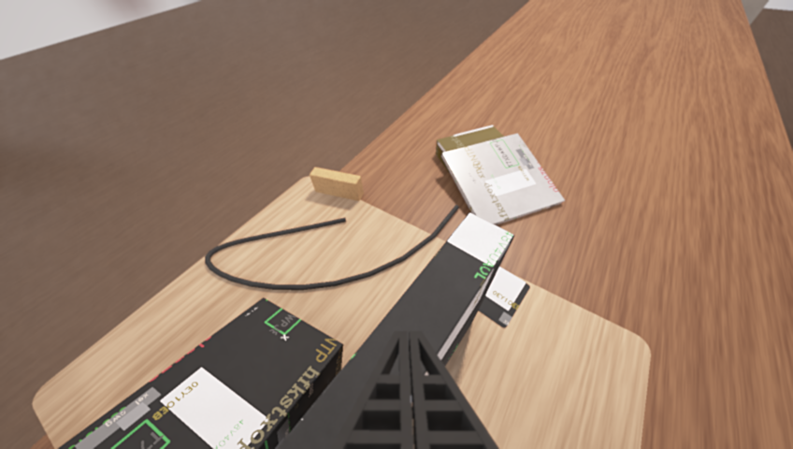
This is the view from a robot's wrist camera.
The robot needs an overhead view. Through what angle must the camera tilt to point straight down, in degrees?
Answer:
39 degrees.
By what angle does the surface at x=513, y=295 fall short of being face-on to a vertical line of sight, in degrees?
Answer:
0 degrees.
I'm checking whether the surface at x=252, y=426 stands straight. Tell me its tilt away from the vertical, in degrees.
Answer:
67 degrees.
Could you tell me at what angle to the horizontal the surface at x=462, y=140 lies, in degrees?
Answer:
0 degrees.
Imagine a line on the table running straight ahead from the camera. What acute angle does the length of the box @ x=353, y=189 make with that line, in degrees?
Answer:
69 degrees.
